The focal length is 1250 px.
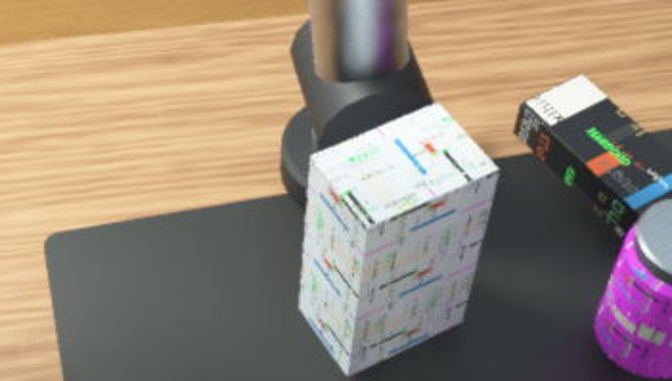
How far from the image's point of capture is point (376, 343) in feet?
2.853

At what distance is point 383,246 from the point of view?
78.0 cm

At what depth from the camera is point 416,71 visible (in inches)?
35.47

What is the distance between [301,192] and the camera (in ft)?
3.140

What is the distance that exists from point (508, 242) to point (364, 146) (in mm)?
216

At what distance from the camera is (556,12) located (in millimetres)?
1140

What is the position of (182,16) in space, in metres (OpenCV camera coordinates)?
(-0.246, -0.282, 2.011)

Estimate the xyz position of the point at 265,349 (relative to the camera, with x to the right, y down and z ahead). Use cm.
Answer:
(-5.0, 11.2, 89.3)

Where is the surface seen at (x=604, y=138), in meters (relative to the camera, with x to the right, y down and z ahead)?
(0.202, -0.040, 0.994)

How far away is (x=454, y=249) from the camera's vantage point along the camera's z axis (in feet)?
2.736

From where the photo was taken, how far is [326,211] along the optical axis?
800 mm

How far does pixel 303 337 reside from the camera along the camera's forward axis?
90.1cm

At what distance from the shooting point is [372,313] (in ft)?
2.738
